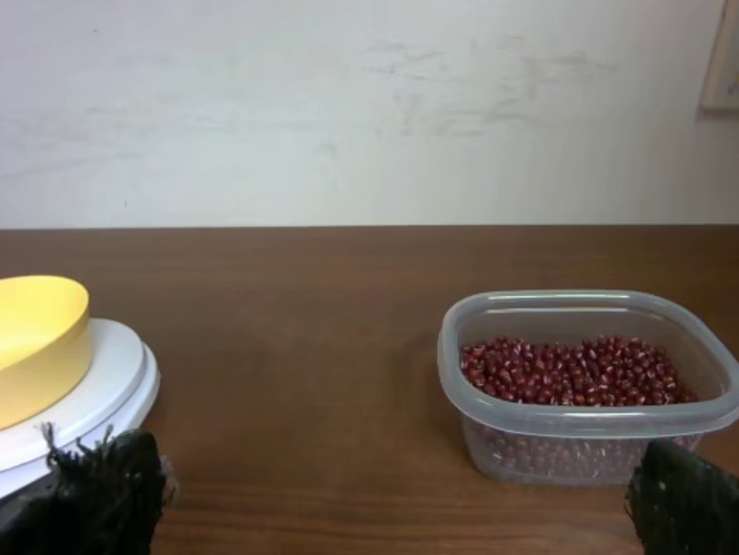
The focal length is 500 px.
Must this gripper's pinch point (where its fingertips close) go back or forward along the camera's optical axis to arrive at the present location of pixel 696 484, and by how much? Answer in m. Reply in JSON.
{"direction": "back", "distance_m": 0.021}

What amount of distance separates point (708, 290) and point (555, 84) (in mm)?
268

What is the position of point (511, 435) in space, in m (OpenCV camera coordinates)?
(0.074, 0.082, 0.255)

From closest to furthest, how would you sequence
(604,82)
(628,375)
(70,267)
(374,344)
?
(628,375) → (374,344) → (604,82) → (70,267)

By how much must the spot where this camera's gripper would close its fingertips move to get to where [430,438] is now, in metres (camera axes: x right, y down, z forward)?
(0.034, 0.070, 0.228)

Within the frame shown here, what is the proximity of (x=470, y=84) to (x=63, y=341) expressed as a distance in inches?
17.76

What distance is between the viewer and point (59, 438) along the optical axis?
0.981ft

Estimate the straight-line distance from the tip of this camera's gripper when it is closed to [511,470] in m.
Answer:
0.212

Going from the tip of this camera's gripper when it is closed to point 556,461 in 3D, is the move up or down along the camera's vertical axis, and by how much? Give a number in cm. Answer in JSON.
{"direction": "down", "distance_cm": 6.5}

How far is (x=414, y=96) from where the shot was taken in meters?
0.554

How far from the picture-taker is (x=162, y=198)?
0.639m

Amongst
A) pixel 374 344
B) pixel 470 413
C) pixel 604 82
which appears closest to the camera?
pixel 470 413

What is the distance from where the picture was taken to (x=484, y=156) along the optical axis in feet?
1.901

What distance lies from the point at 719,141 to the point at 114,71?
0.690m

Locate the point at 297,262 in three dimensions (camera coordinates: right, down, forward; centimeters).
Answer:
(-7.7, -1.6, 55.4)

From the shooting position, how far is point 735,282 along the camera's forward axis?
0.470 meters

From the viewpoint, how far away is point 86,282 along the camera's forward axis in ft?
1.764

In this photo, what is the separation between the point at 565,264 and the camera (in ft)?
1.705

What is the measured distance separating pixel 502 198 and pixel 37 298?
1.556 feet

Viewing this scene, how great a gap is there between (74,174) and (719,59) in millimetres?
750

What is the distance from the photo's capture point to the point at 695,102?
1.737ft

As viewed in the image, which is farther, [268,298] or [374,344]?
[268,298]

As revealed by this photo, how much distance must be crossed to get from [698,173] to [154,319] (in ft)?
2.023

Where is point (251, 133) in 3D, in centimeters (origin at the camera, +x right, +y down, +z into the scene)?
(-13.5, -16.7, 58.9)

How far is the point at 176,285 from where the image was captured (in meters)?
0.521

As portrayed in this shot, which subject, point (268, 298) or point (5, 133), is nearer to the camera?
point (268, 298)

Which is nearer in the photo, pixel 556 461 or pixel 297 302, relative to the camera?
pixel 556 461
